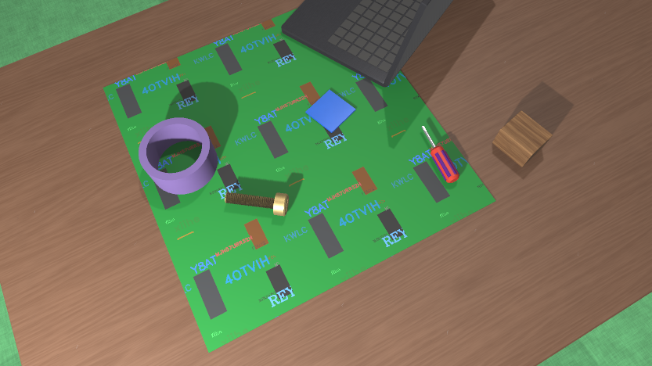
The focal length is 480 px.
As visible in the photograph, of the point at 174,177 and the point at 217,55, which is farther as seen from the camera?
the point at 217,55

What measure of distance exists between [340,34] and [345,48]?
3.1cm

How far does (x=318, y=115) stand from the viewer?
72.2cm

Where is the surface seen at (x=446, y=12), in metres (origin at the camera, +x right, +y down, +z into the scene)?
(0.202, -0.285, 0.806)

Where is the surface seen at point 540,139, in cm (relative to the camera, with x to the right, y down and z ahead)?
(29.3, -5.9, 65.9)

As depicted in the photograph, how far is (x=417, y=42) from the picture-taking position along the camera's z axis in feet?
2.38

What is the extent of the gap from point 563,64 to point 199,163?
57.6 cm

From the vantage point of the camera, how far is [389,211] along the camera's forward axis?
66.1cm

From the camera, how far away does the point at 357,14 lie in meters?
0.79

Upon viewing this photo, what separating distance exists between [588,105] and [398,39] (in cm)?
30.6

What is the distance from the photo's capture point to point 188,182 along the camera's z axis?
0.65 metres

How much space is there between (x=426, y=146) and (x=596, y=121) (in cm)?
25.6

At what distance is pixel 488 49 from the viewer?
773mm

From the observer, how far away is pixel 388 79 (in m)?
0.72

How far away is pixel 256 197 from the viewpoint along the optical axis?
25.62 inches

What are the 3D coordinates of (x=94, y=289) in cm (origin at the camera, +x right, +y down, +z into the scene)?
(-30.1, 13.9, 62.4)

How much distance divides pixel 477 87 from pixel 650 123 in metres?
0.25

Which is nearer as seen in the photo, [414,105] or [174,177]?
[174,177]

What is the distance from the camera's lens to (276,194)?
64.4cm

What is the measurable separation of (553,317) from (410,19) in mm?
492
